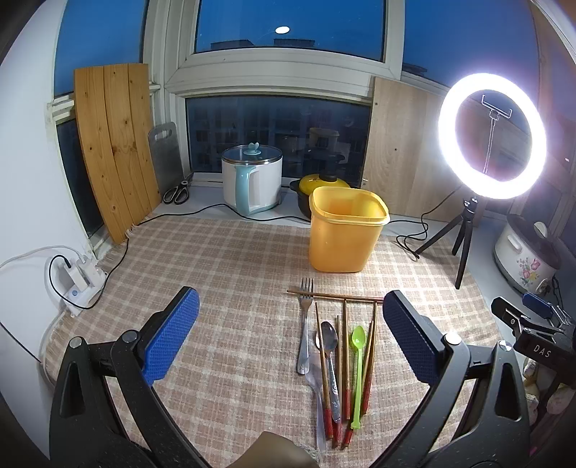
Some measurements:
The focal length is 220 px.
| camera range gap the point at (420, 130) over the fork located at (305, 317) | 5.8 inches |
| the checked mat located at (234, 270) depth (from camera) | 17.9 inches |
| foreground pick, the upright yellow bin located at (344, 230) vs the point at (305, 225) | the upright yellow bin located at (344, 230) |
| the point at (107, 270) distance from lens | 15.5 inches |
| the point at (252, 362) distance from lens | 11.9 inches |
